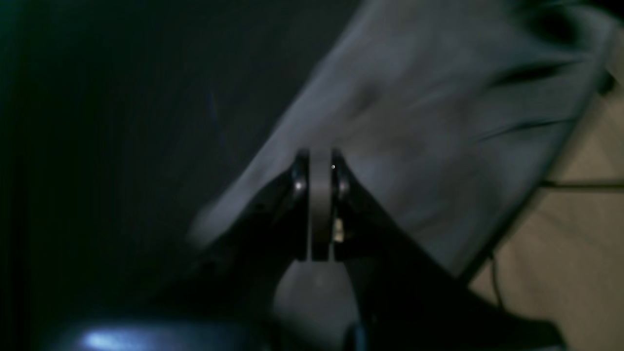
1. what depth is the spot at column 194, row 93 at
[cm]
21.9 cm, roughly.
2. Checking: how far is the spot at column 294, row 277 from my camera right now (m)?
I'd say 0.221 m.
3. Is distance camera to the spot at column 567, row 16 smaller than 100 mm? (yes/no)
No.
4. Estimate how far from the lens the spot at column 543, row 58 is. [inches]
That's 8.2 in.
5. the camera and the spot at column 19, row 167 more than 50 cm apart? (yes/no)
No.
